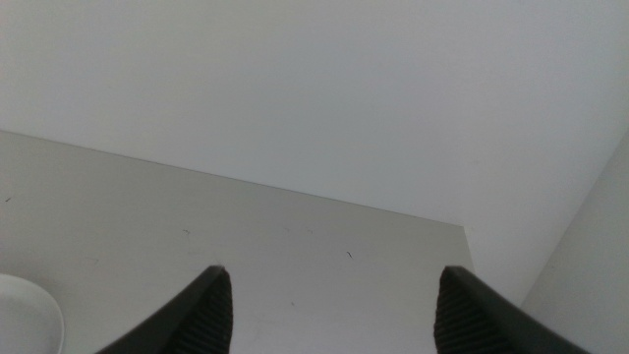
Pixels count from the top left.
1. The white bowl at (x=24, y=310) — depth? Measure in cm. Return JSON.
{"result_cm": 42.0}
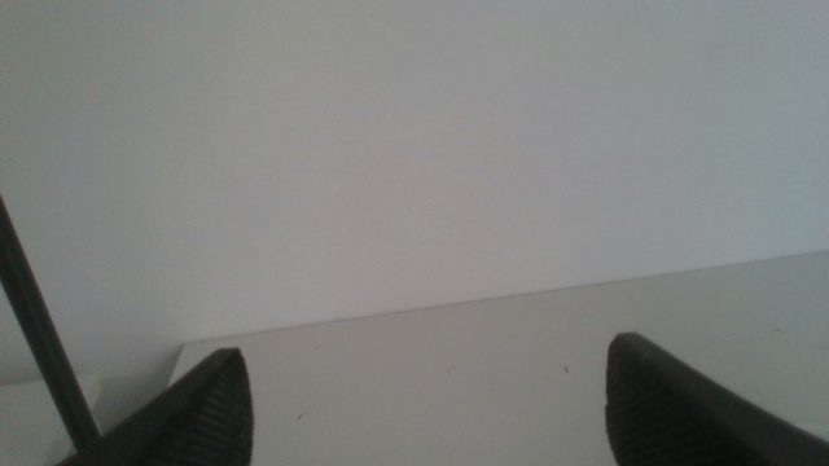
2. The thin dark rod — depth? Measure in cm. Return JSON.
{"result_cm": 39.7}
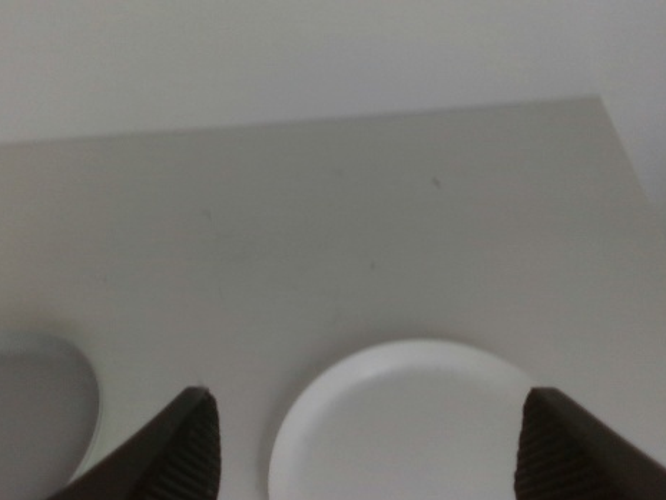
3. The white bowl at (x=394, y=429) — depth? Measure in cm. Return JSON.
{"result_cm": 40.6}
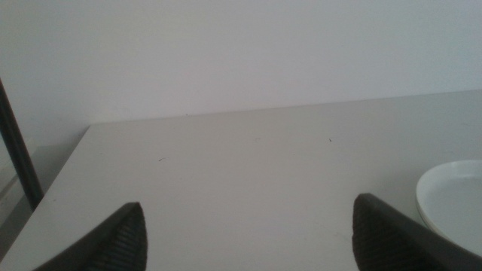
4. The white bowl at (x=456, y=199) — depth? Measure in cm. Return JSON.
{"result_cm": 37.2}
